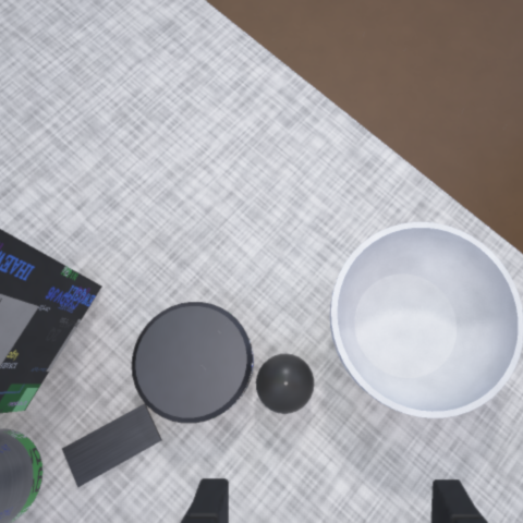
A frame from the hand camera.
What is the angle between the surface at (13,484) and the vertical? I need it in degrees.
0 degrees
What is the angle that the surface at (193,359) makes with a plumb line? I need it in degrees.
90 degrees
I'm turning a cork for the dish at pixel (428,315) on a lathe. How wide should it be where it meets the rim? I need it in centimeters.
12.7 cm
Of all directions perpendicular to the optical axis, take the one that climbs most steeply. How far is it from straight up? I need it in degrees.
76 degrees
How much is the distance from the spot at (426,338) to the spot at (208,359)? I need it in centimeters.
17.2 cm
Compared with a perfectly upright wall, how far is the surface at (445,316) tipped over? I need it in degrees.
90 degrees
